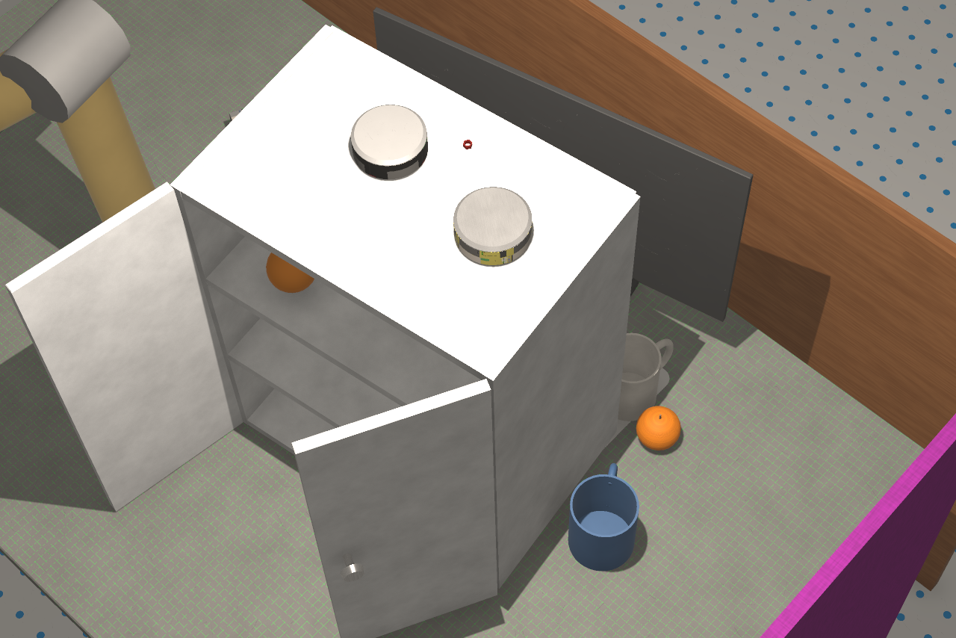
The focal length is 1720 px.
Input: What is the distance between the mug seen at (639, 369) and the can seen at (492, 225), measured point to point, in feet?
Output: Roughly 2.1 feet.
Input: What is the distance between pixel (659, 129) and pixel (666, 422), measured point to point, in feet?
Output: Roughly 1.7 feet.
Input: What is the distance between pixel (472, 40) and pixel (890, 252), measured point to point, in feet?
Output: Roughly 2.7 feet.
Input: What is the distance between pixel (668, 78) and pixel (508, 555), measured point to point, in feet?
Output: Roughly 2.5 feet.
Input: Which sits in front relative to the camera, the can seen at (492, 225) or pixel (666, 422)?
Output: The can seen at (492, 225) is nearer.
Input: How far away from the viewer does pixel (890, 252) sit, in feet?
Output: 7.9 feet or so.
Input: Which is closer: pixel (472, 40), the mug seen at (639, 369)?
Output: The mug seen at (639, 369) is closest.
